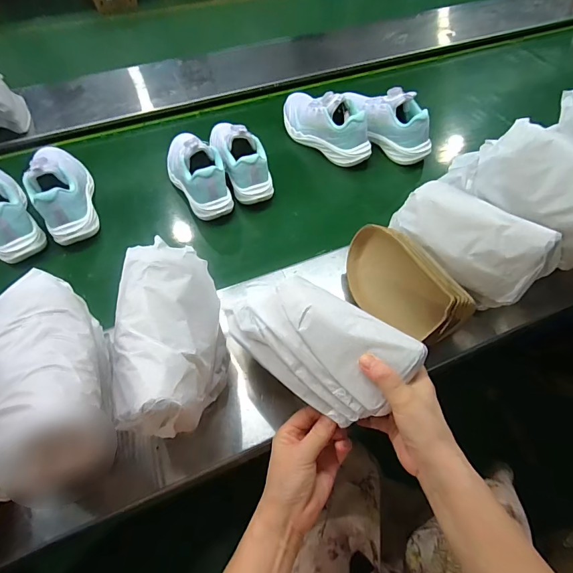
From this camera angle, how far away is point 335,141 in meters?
0.749

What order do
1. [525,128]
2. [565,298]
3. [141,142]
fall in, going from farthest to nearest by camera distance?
[141,142], [565,298], [525,128]

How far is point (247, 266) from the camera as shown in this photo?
654 mm

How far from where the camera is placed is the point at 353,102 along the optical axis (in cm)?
78.8

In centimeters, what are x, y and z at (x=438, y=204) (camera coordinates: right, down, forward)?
(21.1, -11.4, 52.1)

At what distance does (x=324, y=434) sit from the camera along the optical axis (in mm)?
379

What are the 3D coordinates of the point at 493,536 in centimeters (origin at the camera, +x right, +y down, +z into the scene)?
(16.2, 19.6, 29.4)

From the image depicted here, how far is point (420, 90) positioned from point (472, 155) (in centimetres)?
93.9

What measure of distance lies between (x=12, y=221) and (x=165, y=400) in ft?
1.620

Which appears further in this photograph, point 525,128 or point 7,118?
point 7,118

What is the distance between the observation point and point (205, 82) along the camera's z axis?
95.3 centimetres

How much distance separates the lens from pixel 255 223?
2.315 feet

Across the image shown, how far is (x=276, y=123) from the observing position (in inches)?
33.69

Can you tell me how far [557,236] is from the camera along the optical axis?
443 mm

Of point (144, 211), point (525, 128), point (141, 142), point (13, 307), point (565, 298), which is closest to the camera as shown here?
point (13, 307)

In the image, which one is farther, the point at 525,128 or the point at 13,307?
the point at 525,128

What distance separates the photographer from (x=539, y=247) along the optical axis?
0.444 meters

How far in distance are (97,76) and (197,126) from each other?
0.347 metres

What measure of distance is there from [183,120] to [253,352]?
69.8 cm

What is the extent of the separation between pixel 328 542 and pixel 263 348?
309mm

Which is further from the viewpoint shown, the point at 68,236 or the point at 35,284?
the point at 68,236

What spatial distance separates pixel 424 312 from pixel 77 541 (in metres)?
1.100

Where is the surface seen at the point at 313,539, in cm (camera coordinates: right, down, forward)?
(3.7, 34.3, 50.7)
